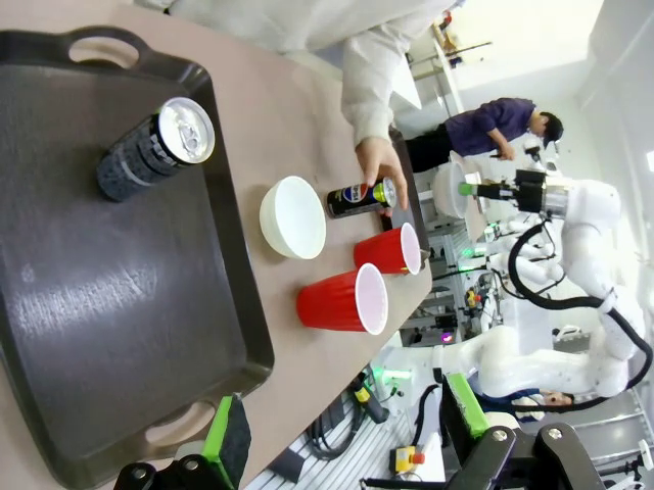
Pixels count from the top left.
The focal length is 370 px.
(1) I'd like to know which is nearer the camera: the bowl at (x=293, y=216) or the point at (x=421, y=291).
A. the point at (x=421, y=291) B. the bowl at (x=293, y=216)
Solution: B.
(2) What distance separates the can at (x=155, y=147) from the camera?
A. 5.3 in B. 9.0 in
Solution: B.
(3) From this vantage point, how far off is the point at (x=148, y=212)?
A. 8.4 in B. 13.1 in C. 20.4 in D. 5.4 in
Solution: B.
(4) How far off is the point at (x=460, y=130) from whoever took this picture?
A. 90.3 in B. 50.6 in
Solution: A.
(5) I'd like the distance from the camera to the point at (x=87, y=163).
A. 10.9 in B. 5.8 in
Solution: A.
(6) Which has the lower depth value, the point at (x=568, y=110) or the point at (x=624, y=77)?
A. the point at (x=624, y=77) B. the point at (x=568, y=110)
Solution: A.
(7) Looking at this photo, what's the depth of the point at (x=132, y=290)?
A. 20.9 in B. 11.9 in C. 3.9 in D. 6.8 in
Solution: B.
